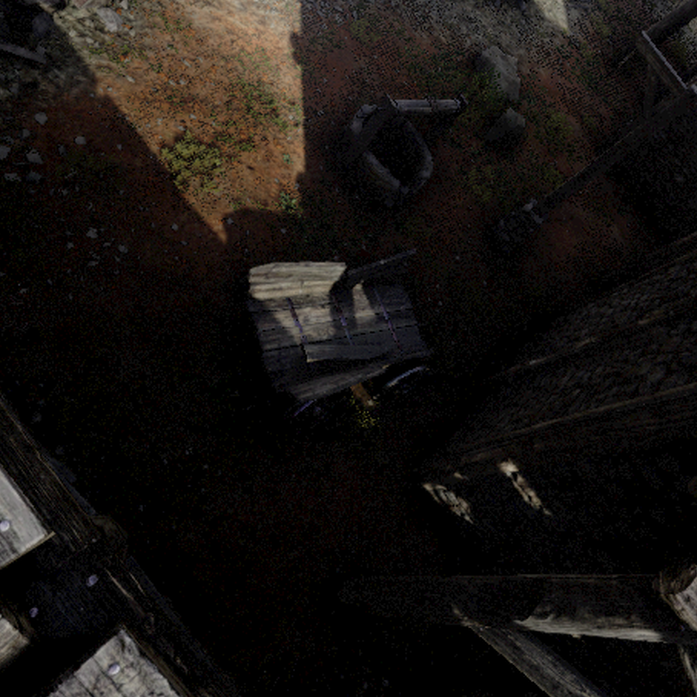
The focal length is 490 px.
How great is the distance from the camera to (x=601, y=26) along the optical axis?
17452 millimetres

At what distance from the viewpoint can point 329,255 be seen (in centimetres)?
929

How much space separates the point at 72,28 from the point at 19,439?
9163 millimetres

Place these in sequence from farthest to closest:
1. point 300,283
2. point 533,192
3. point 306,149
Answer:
point 533,192
point 306,149
point 300,283

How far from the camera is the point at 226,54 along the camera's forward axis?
9.75 m

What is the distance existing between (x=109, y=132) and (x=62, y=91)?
89 cm

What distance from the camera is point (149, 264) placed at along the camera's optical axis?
778 cm

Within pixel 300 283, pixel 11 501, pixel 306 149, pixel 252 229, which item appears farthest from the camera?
pixel 306 149

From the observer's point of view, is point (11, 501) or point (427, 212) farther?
point (427, 212)

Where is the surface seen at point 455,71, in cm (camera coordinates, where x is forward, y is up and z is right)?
(1272, 745, 291)

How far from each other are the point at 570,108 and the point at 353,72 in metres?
8.00

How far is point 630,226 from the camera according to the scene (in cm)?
1421

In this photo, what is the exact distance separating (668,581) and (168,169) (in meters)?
8.56

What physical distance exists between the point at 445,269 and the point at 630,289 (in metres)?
3.67

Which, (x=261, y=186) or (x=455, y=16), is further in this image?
(x=455, y=16)

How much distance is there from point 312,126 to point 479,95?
225 inches

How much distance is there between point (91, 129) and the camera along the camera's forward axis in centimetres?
807

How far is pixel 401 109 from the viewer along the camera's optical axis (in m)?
8.65

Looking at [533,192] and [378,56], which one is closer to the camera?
[378,56]

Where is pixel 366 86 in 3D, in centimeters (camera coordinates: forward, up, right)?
(1117, 608, 46)

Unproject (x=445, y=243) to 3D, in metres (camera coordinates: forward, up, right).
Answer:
(10.76, 2.38, 2.23)

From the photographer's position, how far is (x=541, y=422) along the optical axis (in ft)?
21.2

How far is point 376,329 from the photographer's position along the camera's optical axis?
8.27 metres
